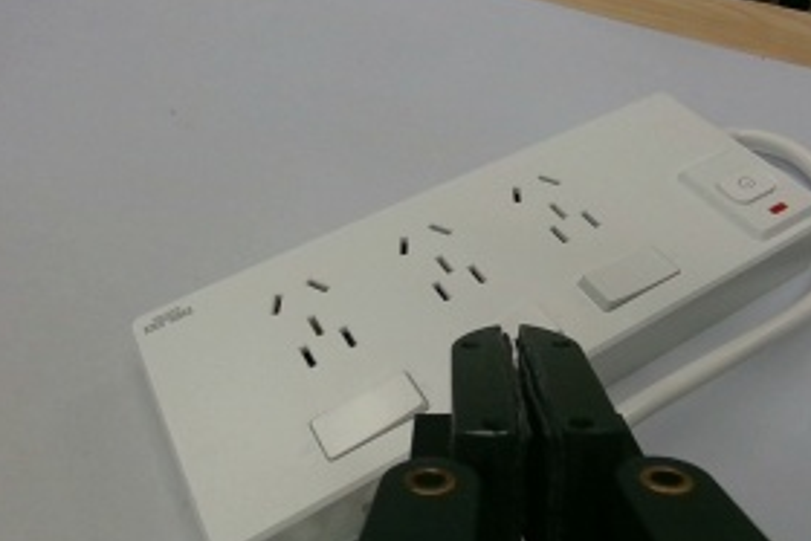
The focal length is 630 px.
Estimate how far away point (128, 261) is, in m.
0.243
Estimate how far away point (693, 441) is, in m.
0.186
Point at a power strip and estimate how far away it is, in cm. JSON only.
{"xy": [629, 229], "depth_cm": 20.5}
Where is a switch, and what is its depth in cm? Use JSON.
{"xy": [618, 282], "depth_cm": 19.0}
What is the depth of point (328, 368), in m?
0.178
